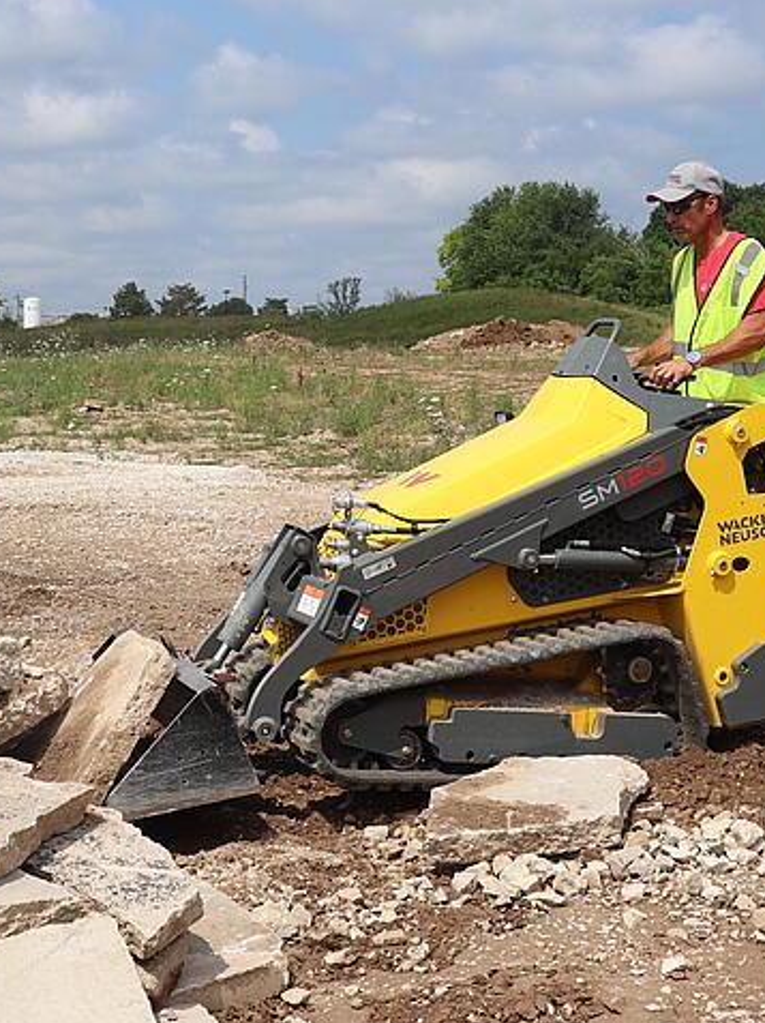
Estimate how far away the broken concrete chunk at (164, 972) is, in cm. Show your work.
Edge pixels: (140, 973), (191, 940)
Real size ~ 15.4 cm
Size in pixels = sqrt((191 - 140)**2 + (973 - 940)**2) = 61 px
Focal length ~ 1570 px
Depth = focal length * real size / size in pixels = 1570 * 15.4 / 61 = 396.4 cm
